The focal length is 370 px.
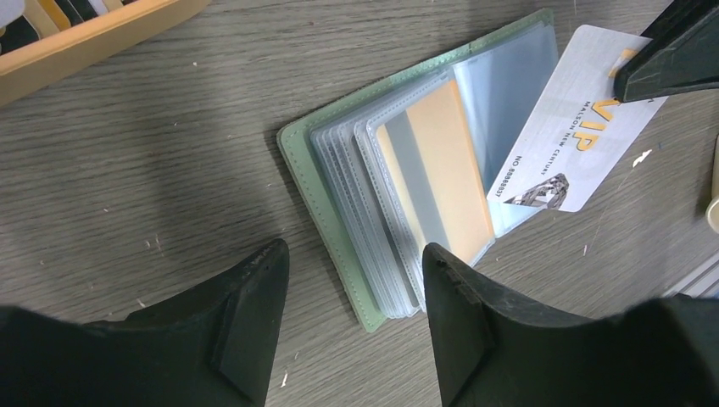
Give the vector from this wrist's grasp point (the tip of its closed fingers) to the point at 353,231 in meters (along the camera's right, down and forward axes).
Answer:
(0.000, -0.007, 0.005)

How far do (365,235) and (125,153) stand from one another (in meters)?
0.09

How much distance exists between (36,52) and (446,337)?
0.12m

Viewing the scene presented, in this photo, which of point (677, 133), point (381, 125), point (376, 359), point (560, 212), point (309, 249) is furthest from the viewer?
point (677, 133)

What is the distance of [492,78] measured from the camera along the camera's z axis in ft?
0.56

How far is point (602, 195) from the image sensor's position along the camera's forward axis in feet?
0.88

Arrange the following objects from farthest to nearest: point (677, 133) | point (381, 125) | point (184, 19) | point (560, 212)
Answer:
point (677, 133) → point (560, 212) → point (381, 125) → point (184, 19)

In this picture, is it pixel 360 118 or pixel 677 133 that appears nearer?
pixel 360 118

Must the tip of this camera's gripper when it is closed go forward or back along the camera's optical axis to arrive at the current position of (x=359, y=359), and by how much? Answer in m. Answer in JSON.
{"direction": "forward", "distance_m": 0.035}

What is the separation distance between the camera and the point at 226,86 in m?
0.13

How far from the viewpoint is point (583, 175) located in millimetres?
176

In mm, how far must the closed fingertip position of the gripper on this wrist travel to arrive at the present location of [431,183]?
44

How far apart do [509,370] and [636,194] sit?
0.31 meters

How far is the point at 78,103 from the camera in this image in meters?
0.11

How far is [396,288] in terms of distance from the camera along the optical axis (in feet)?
0.53

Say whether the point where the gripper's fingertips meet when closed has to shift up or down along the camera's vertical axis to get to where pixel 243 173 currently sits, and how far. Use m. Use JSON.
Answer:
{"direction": "up", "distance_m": 0.030}

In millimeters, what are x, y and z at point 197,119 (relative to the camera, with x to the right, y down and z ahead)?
(-56, -30, 125)

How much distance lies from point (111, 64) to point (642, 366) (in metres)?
0.14

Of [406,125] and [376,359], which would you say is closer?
[406,125]

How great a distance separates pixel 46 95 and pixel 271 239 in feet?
0.28

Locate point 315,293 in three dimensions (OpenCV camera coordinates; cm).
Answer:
(-1.9, 3.9, 16.4)

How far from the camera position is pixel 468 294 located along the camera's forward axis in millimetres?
88

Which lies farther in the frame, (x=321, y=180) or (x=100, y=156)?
(x=321, y=180)

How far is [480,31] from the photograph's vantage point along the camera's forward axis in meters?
0.18

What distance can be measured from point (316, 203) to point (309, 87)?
0.04 metres

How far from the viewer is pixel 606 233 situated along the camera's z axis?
0.28m

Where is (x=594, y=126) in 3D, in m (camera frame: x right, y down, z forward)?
(0.104, -0.035, 0.160)
